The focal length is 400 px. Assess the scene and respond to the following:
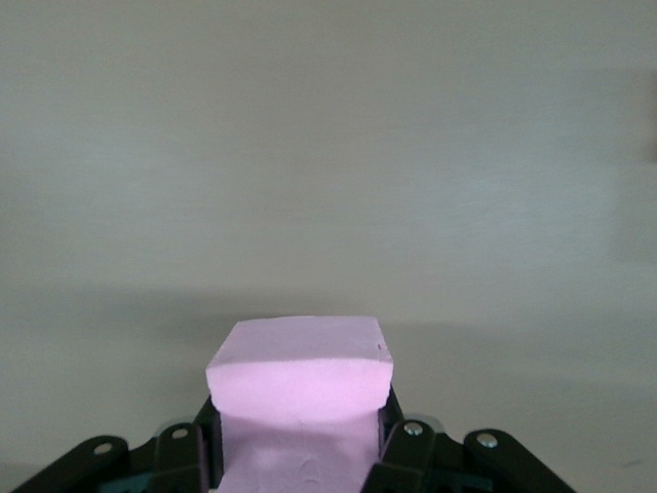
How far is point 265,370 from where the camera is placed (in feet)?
0.42

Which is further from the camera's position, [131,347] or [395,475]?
[131,347]

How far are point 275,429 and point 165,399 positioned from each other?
178 mm

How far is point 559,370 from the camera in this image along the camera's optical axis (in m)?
0.26

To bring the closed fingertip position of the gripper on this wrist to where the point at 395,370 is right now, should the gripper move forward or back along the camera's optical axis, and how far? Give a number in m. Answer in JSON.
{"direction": "forward", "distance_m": 0.103}

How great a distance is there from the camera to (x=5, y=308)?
280 millimetres

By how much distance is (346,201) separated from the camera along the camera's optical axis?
27.1cm

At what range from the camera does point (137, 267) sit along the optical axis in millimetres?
276

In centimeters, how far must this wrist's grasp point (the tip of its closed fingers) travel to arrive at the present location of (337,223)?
13.2

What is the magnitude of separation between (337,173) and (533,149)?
133mm

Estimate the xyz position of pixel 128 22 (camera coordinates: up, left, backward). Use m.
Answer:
(0.162, 0.145, -0.282)

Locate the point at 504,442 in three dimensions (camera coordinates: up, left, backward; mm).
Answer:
(-52, -46, -105)

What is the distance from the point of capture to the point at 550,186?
26.4cm

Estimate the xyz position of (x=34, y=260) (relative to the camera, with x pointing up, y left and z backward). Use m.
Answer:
(-0.009, 0.211, -0.280)

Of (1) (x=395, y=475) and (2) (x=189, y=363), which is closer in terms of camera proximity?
(1) (x=395, y=475)

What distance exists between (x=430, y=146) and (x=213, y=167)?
15.0 centimetres

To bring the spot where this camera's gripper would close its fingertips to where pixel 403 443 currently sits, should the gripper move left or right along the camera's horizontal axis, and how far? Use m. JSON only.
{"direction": "right", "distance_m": 0.031}

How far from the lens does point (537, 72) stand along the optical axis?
266mm

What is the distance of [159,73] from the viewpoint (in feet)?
0.92

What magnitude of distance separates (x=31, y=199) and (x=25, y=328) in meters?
0.09

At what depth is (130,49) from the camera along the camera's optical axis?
281 millimetres

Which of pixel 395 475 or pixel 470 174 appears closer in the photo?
pixel 395 475

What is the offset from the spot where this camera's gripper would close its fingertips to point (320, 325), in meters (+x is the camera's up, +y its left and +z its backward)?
(0.027, -0.006, -0.008)

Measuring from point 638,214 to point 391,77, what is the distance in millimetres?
188

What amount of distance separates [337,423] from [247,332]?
57 mm
